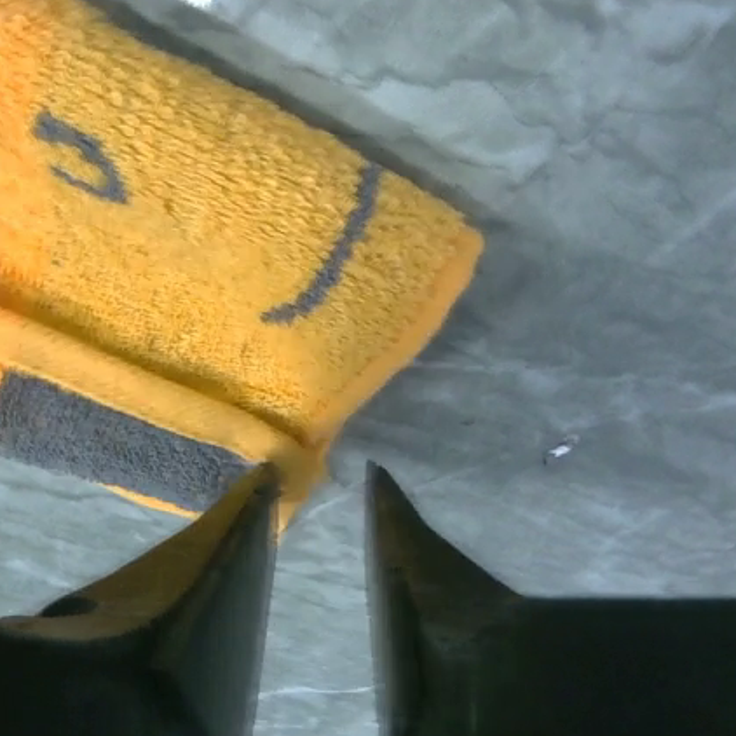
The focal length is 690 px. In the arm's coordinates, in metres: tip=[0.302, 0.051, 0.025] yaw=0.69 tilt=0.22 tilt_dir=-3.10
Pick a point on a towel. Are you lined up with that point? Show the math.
Towel: pixel (60, 243)
Spot straight below the gripper: (319, 479)
Gap right in the picture: about -0.044 m
Gap up in the picture: about 0.053 m
Picture right, in the arm's axes = (cos(yaw), sin(yaw)) = (cos(0.69), sin(0.69)) = (0.771, 0.637)
Picture up, in the arm's axes = (-sin(yaw), cos(yaw)) = (-0.637, 0.771)
Move = gap right * picture right + gap up * picture up = -0.044 * (0.771, 0.637) + 0.053 * (-0.637, 0.771) = (-0.068, 0.013) m
Target = tip + move = (0.302, 0.051) + (-0.068, 0.013) = (0.234, 0.064) m
Length of the move = sqrt((-0.068)^2 + 0.013^2) = 0.069 m
Lined up (within 0.02 m)? 0.069 >= 0.02, so no
